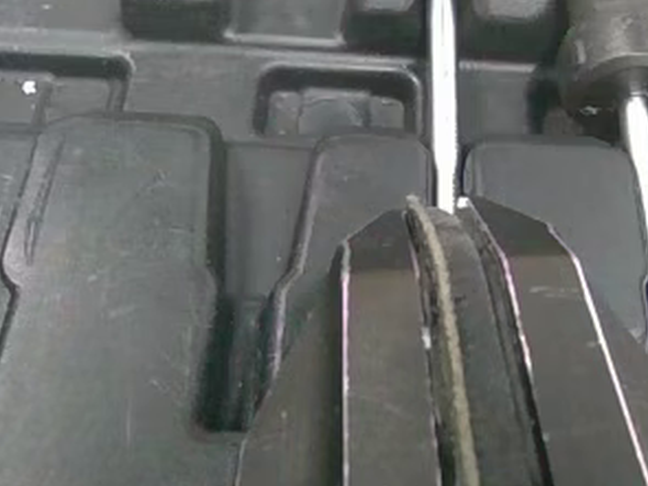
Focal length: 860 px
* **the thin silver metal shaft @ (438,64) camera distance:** 13.2 cm
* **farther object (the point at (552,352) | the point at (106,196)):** the point at (106,196)
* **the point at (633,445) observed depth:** 6.2 cm
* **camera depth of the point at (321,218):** 11.2 cm
